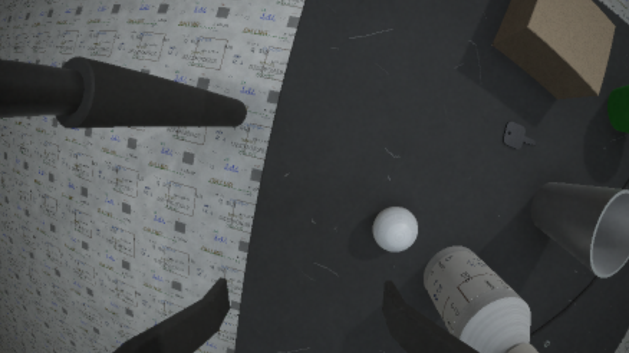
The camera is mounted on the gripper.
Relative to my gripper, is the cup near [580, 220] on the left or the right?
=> Right.
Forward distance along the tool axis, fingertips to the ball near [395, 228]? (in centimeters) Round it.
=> Roughly 11 cm.
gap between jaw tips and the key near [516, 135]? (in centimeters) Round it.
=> Roughly 27 cm.
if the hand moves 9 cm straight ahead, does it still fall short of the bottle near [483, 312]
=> No.
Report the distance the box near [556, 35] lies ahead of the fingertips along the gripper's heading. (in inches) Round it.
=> Roughly 3 in.
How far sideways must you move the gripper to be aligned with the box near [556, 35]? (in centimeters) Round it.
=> Right by 22 cm.
